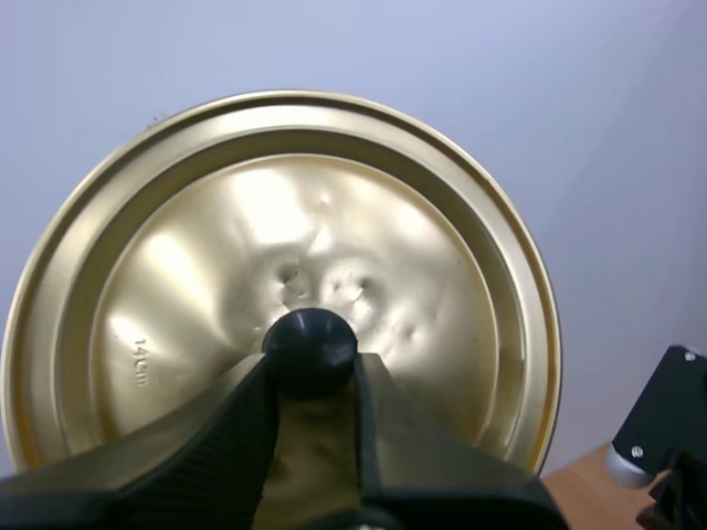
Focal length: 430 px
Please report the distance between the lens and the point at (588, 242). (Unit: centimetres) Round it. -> ~58 cm.
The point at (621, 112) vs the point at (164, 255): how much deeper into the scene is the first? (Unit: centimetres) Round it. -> ~40 cm.
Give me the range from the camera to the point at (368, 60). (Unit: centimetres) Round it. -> ~44 cm.
